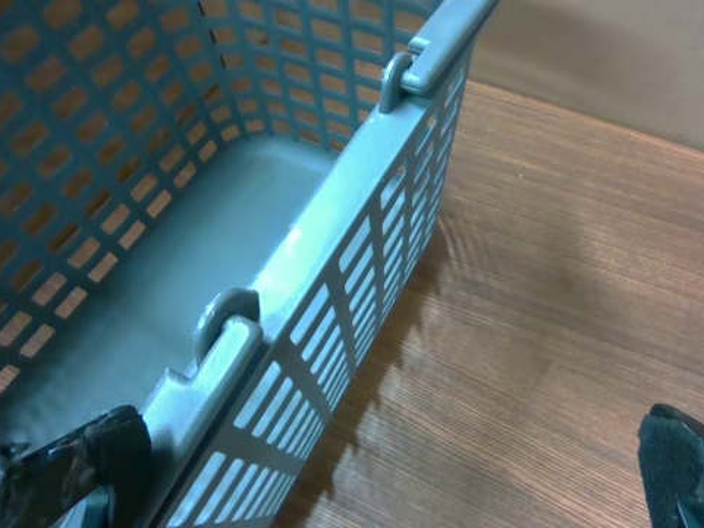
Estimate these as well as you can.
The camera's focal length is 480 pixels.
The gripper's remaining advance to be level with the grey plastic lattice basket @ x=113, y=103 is 30 centimeters.
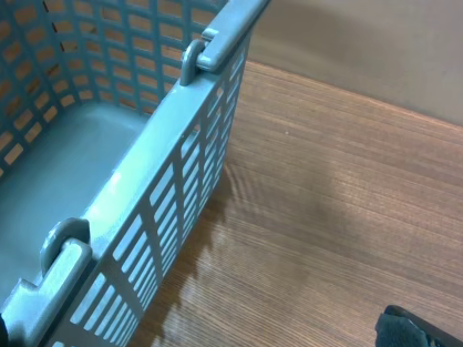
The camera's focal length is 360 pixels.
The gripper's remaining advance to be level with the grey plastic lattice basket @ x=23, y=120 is 35 centimeters.
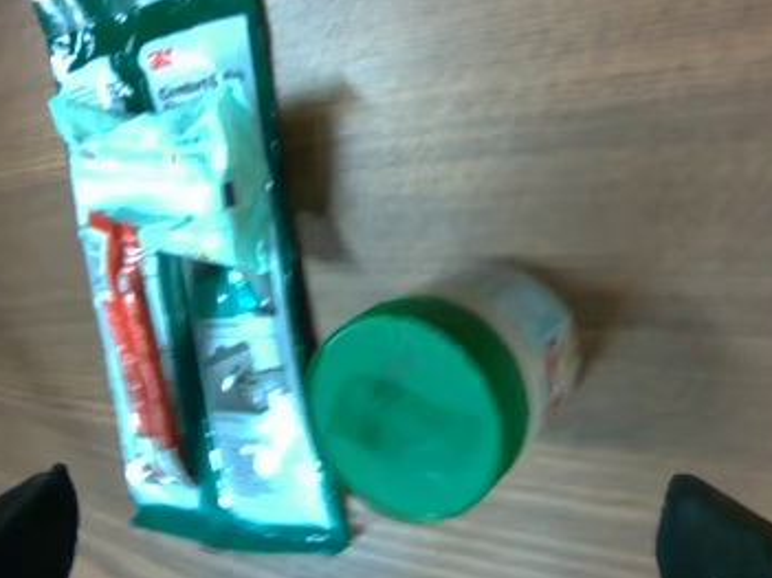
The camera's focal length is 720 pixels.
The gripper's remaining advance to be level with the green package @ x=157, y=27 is 28 centimeters.
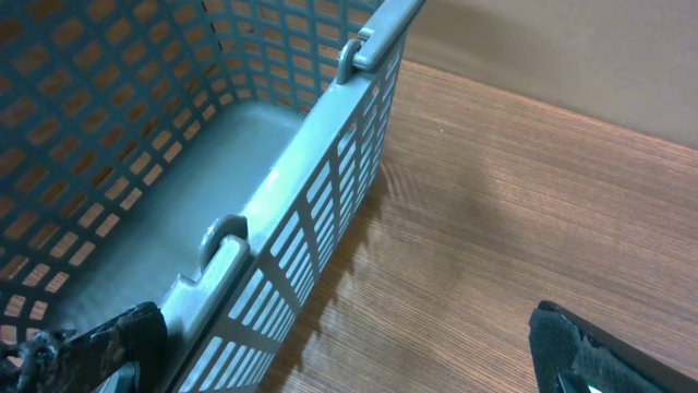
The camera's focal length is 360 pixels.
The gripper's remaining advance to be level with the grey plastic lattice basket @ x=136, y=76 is 29 centimeters.
